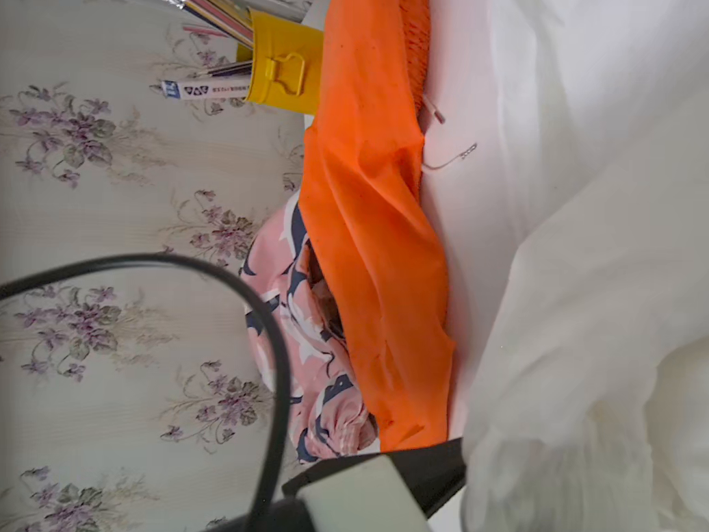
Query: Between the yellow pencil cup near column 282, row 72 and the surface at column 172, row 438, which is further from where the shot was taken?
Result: the surface at column 172, row 438
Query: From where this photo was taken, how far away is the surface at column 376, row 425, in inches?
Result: ~20.0 in
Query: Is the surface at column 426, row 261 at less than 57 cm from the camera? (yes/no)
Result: yes
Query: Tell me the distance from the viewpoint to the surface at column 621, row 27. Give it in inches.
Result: ~8.9 in
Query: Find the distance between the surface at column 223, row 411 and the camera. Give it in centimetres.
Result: ~73.6 cm
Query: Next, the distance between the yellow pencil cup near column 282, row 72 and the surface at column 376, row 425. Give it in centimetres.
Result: ~37.2 cm
